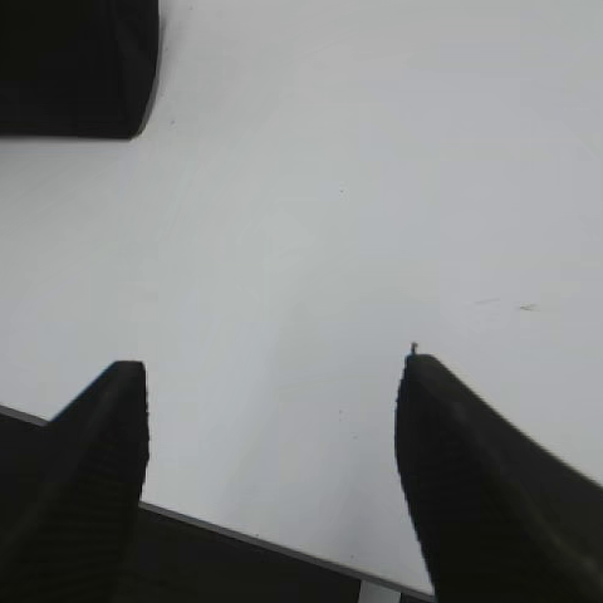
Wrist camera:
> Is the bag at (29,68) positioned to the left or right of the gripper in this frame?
Left!
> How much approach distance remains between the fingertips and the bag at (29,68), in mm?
Approx. 326 mm.
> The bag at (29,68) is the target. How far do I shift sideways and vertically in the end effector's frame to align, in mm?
153 mm left, 31 mm up.
